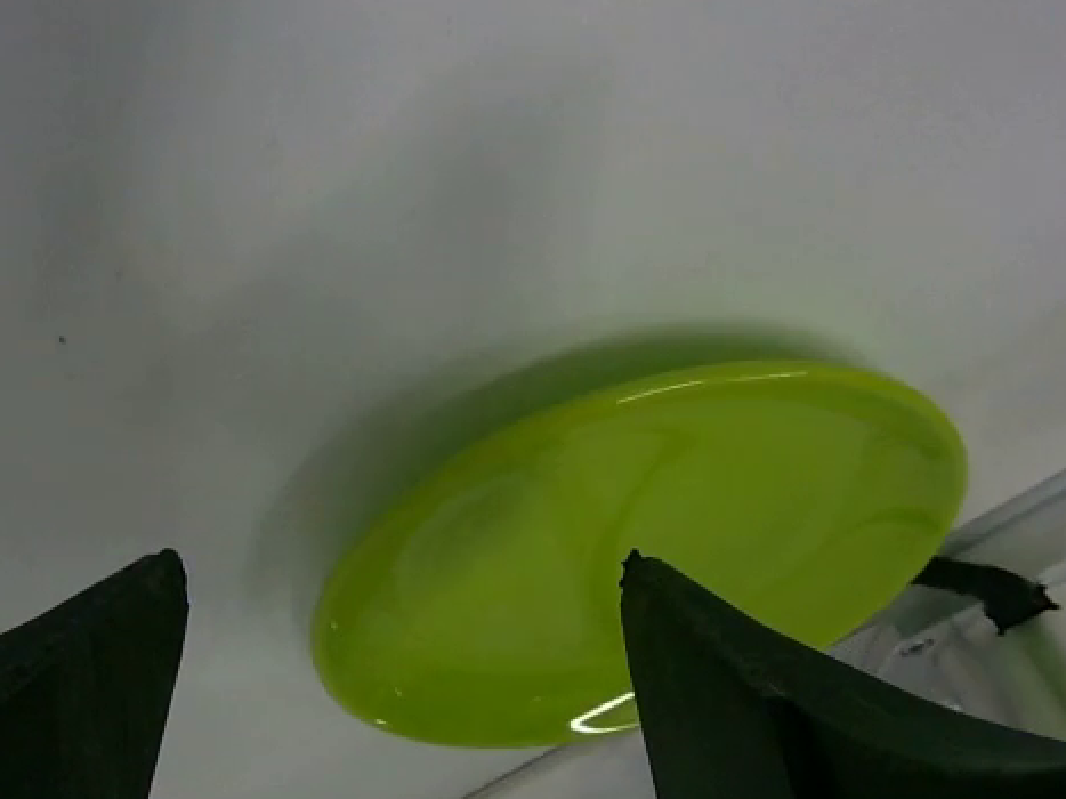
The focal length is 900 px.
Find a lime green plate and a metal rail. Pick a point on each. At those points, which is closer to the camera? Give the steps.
Lime green plate: at (663, 533), depth ≈ 21.0 cm
Metal rail: at (1051, 498), depth ≈ 24.0 cm
Comparison: 21.0 < 24.0
Answer: lime green plate
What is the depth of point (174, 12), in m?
0.106
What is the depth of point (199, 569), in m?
0.195
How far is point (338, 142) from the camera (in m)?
0.123
